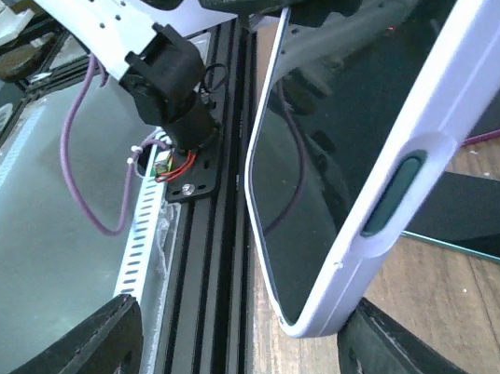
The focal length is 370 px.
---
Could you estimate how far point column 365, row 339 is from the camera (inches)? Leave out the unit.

2.8

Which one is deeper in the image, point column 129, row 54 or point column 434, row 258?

point column 129, row 54

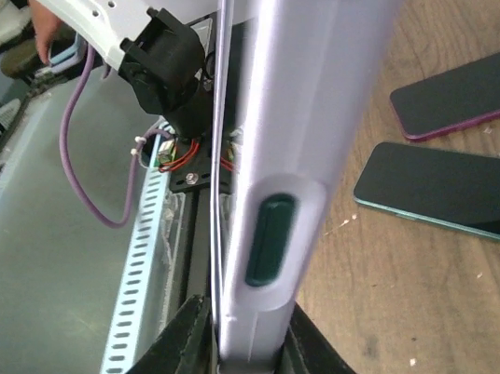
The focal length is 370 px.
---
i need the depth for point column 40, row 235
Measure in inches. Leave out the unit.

20.2

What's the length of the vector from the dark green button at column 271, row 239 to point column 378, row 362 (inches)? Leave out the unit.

10.0

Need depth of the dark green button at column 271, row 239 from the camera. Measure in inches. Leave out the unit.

2.1

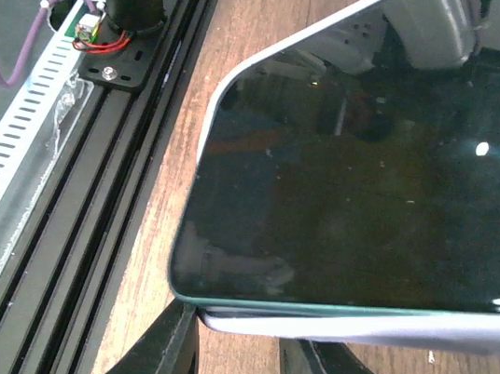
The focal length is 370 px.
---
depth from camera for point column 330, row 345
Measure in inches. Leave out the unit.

2.7

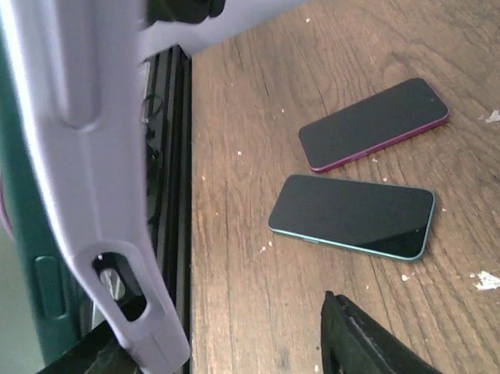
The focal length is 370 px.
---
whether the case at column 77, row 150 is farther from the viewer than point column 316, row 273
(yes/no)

no

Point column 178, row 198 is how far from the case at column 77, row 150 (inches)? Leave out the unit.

16.8

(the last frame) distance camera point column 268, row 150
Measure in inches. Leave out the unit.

17.5

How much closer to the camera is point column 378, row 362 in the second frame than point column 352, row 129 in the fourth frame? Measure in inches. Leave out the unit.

5.5

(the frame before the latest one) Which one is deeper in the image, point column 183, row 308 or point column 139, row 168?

point column 139, row 168

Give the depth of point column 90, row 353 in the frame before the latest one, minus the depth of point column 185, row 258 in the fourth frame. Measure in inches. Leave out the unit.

-5.1

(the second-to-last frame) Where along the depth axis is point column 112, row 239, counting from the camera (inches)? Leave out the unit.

12.6

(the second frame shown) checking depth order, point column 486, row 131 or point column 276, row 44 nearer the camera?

point column 276, row 44

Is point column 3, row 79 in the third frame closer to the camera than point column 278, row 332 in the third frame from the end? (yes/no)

no

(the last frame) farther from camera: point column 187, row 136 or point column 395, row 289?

point column 187, row 136

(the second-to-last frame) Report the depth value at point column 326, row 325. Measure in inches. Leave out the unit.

2.7

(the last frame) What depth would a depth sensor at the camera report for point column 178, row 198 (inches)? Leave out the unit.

18.3

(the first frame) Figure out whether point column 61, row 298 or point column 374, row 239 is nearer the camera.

point column 374, row 239

